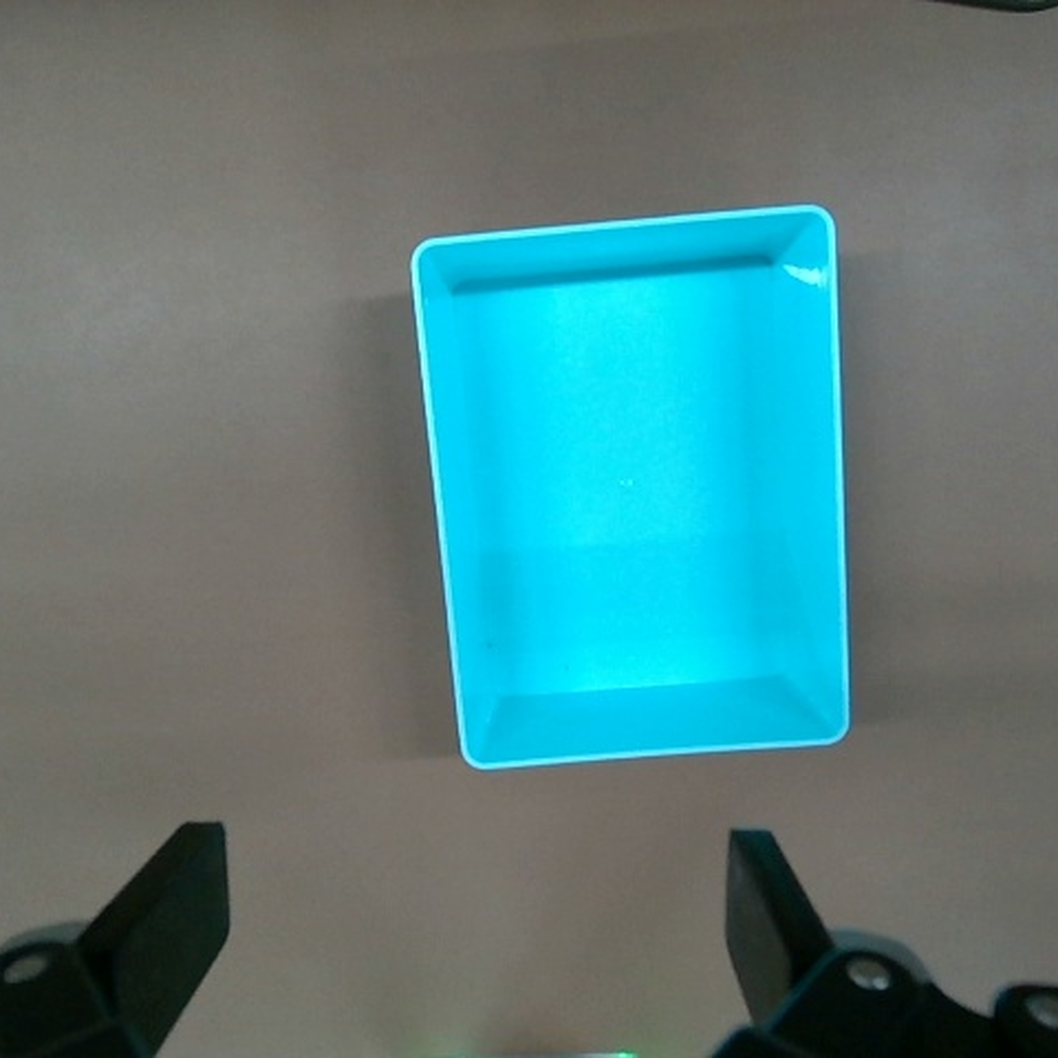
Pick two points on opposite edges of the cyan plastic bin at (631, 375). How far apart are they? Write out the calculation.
True span ≈ 24.8 cm
Edges: (437, 501), (839, 473)
Span in the image = √((839 - 437)² + (501 - 473)²) = 403 px
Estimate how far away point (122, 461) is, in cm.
61.9
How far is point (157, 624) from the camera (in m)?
0.64
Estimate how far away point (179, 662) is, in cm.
64.1
